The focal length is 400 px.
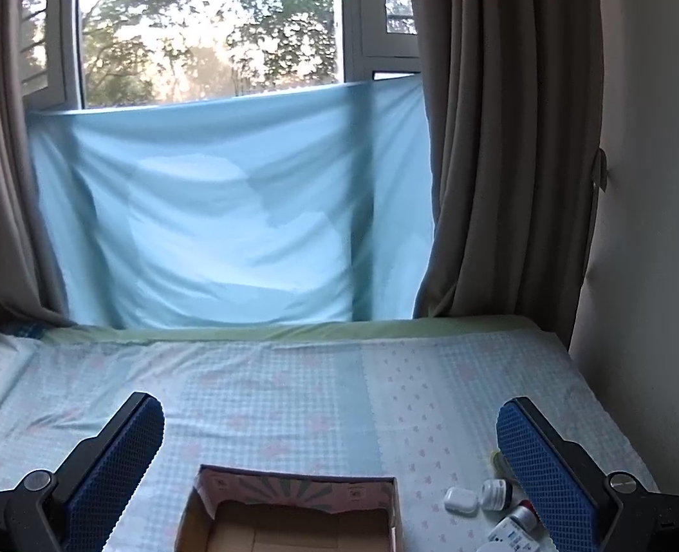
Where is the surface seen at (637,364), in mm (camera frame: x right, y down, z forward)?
(756, 219, 780)

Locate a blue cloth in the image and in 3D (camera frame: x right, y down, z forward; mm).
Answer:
[229,213], at (-334, -191, 1169)

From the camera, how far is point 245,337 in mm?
1036

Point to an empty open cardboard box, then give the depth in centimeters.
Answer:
[294,534], 54.6 centimeters

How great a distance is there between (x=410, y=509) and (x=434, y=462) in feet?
0.37

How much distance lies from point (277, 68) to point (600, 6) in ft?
3.07

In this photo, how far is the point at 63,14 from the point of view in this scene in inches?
33.10

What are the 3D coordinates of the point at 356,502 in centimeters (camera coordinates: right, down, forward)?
(3.0, 36.7, 57.2)

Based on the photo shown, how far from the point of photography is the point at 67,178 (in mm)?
1085

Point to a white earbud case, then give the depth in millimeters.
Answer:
(463, 499), 579 millimeters

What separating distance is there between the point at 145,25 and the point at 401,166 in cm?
91.9

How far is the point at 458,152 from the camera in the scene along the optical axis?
2.888 ft

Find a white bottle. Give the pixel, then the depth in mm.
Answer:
(517, 542), 465 mm

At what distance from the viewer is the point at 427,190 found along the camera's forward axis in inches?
45.06

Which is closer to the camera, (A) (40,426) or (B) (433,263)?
(A) (40,426)

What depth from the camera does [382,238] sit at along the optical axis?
123.5cm

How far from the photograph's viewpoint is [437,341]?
39.01 inches

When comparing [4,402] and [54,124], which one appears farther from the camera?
[54,124]

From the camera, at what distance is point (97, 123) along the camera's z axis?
101.1 centimetres

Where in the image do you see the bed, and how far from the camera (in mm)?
(268, 400), 833 mm

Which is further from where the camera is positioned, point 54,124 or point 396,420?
point 54,124

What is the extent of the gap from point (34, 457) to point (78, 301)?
0.80 metres
